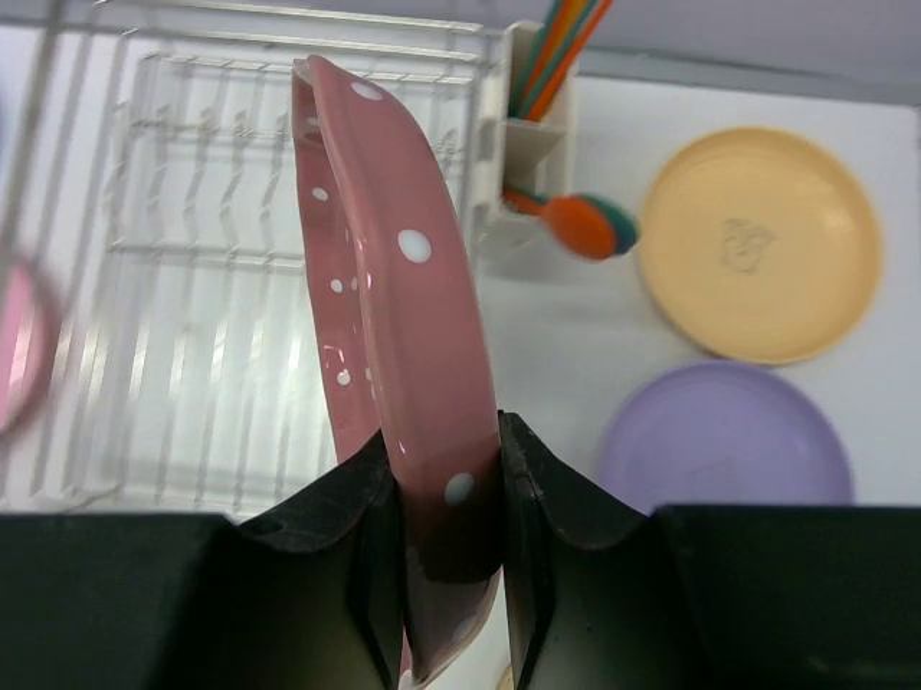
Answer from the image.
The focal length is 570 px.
Query: Keeping the dish rack at (151, 180) where it is, which way must the orange-yellow plate at (759, 247) be moved to reach it, right or left?
A: left
B: right
Result: A: left
Query: Check this for me: is the orange-yellow plate at (759, 247) narrower than 15 centimeters?
A: Yes
B: No
Result: B: No
